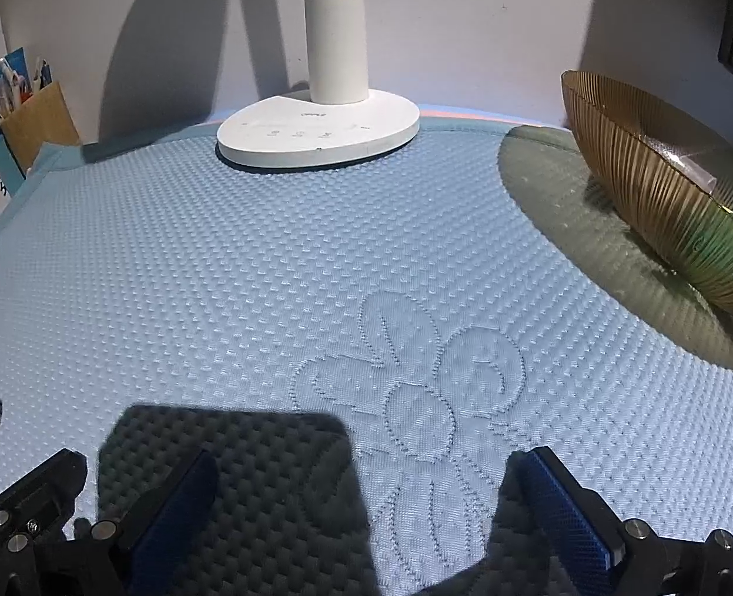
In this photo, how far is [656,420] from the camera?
0.107m

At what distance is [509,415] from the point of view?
114 millimetres

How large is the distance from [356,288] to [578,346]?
0.320 feet

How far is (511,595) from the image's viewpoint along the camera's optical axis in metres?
0.074

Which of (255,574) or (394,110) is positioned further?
(394,110)

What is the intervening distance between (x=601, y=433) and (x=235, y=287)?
163 millimetres

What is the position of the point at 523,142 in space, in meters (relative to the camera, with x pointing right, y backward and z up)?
(0.120, -0.246, 0.124)

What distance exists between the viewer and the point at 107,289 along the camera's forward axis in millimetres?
161

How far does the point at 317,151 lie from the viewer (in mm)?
207

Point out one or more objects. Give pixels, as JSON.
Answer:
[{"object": "amber ribbed glass bowl", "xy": [685, 213]}]

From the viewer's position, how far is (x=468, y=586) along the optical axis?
7.8 cm

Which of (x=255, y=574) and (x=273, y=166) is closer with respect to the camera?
(x=255, y=574)

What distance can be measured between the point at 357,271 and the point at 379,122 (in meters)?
0.137

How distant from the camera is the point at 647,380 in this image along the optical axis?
11.9 cm

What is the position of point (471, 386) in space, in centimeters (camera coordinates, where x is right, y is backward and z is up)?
(3.7, -12.3, -3.1)

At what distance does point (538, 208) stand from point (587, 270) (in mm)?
51

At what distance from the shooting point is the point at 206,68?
0.311 meters

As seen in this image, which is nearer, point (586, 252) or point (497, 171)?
point (586, 252)
